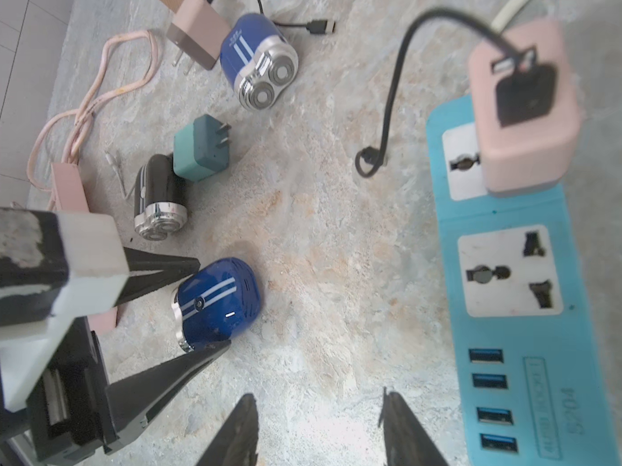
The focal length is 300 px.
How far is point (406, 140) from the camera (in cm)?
19.1
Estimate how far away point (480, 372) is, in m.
0.130
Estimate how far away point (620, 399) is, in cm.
12.8
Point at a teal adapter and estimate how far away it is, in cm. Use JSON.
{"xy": [197, 152], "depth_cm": 25.6}
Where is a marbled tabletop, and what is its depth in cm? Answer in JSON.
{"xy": [344, 237], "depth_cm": 20.4}
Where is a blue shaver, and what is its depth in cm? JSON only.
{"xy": [218, 302], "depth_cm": 21.4}
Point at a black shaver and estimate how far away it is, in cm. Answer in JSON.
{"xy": [158, 196], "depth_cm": 26.9}
